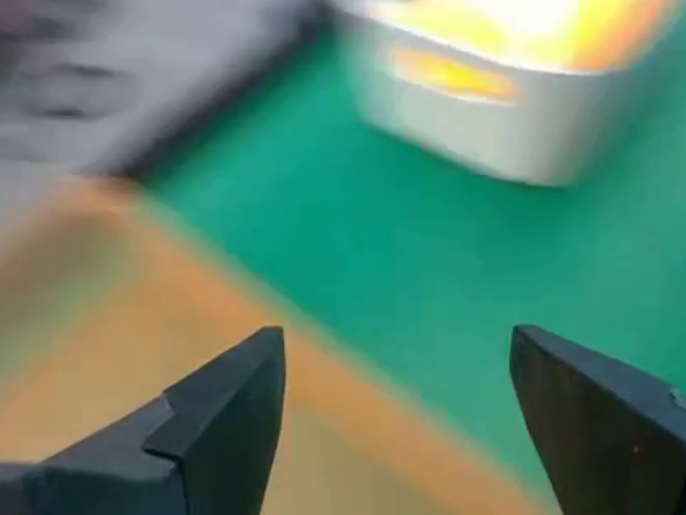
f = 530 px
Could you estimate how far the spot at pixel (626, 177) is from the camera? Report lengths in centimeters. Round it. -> 29
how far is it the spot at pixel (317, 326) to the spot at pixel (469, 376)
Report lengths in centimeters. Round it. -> 8
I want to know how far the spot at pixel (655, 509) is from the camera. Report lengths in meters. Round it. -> 0.06
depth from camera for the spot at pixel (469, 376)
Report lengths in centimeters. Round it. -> 24
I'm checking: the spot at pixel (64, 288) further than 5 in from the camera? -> yes
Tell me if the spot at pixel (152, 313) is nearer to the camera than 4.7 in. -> no
